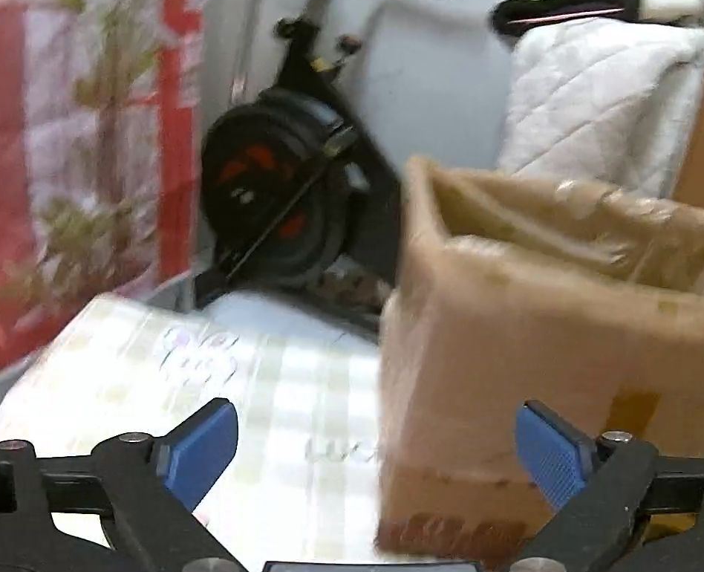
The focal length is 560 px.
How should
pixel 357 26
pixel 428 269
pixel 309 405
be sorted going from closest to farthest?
pixel 428 269
pixel 309 405
pixel 357 26

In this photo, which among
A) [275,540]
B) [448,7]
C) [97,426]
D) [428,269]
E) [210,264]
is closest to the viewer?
[428,269]

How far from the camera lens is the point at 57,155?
0.814 meters

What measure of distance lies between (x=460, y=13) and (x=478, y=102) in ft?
0.763

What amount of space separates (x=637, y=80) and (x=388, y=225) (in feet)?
2.159

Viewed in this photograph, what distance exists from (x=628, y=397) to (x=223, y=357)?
37.1cm

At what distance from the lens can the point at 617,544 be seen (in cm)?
6.4

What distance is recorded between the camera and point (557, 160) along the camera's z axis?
2.643 ft

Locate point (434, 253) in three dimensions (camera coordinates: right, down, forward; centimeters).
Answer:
(3.8, -1.5, 25.3)

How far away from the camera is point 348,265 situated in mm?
1422

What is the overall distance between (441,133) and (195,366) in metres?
1.068

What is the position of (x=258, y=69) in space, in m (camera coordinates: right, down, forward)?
(-0.279, -0.628, 1.516)

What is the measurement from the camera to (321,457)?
427 mm

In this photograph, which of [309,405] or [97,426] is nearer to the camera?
[97,426]

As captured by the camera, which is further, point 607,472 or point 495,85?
point 495,85

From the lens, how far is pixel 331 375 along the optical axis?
20.49 inches

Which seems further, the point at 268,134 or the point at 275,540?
the point at 268,134

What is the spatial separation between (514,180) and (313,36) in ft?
2.965

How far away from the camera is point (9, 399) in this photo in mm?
421

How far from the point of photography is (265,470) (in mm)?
408

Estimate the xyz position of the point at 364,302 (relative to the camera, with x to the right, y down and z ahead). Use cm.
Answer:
(3.4, 4.4, 146.8)

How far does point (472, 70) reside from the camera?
1.280 meters

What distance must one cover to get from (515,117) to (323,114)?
0.481 m
